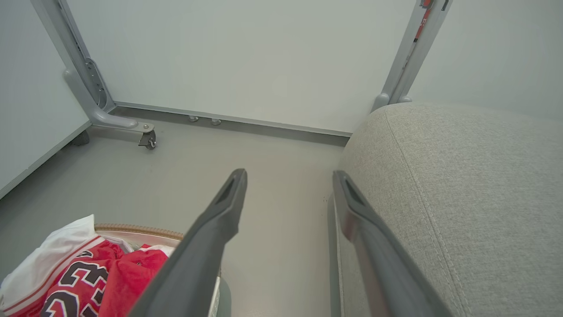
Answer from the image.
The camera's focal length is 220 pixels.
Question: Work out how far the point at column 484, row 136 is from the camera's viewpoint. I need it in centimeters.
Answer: 30.3

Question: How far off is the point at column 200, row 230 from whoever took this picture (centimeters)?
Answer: 7.5

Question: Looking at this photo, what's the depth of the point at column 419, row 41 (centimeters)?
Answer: 57.4

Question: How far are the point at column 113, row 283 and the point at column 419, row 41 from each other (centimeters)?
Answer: 84.7

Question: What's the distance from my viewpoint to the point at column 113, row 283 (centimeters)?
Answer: 29.8

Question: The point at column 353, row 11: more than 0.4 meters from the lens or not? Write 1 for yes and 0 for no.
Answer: 1

